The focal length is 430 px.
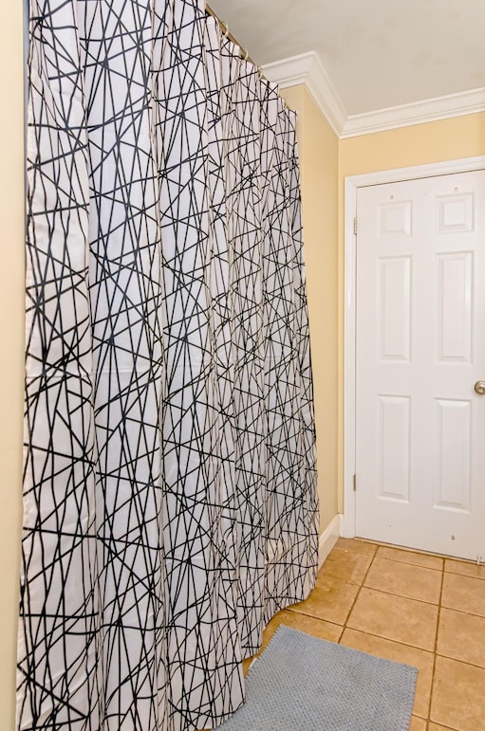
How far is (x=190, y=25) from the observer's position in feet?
3.89

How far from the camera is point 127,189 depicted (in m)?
0.96

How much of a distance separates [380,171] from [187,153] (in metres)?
1.70

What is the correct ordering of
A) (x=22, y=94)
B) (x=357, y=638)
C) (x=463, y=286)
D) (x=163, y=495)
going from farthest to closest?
(x=463, y=286) → (x=357, y=638) → (x=163, y=495) → (x=22, y=94)

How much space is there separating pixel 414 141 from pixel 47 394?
7.99 ft

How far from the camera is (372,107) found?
238 cm

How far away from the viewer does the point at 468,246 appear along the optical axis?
229 centimetres

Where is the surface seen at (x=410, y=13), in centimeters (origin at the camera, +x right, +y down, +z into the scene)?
(66, -139, 168)

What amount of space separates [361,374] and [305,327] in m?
0.80

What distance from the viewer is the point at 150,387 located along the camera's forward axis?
1.01 m

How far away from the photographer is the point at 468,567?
2319 millimetres

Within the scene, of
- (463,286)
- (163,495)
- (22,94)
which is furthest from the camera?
(463,286)

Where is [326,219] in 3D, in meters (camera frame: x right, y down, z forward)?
(0.47, -0.82, 2.40)

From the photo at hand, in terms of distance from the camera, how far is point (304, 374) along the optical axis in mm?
1949

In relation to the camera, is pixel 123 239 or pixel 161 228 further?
pixel 161 228

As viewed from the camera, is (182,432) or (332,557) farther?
(332,557)

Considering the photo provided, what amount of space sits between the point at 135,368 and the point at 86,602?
0.49 m

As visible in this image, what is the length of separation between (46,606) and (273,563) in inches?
46.7

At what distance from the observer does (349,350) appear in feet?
8.54

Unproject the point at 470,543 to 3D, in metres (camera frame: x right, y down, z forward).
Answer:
(1.23, 0.96, 2.36)

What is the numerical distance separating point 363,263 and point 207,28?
1.57 m

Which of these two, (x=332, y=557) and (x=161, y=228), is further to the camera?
(x=332, y=557)

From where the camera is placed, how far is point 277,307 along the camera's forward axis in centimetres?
178
